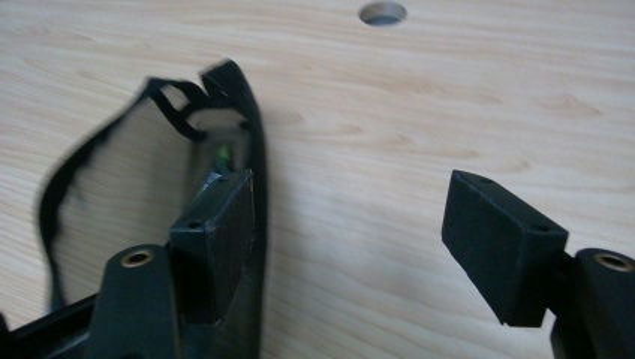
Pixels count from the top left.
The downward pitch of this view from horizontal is 55 deg.
